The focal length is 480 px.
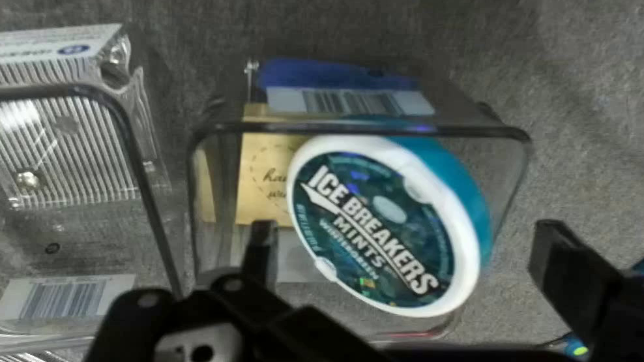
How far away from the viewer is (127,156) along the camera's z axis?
20.9cm

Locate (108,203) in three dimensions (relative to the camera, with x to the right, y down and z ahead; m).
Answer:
(-0.104, 0.011, 0.232)

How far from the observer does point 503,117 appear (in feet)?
0.738

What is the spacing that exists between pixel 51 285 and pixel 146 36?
0.518 ft

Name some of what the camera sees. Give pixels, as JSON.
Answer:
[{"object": "clear container", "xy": [227, 128]}]

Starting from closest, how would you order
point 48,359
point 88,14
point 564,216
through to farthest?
point 88,14 < point 564,216 < point 48,359

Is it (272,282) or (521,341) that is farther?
(521,341)

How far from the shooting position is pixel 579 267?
133mm

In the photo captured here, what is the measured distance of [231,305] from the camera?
0.106 meters

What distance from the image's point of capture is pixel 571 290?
0.446 ft

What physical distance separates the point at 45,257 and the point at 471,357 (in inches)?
9.15

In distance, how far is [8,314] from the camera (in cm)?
27.1

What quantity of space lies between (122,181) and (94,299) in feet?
0.293

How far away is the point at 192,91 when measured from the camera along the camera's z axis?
0.201m

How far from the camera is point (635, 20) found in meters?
0.203

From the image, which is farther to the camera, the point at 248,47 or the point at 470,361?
the point at 248,47

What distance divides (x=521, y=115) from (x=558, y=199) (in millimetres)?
64

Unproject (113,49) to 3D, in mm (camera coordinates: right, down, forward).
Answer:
(-80, -51, 185)
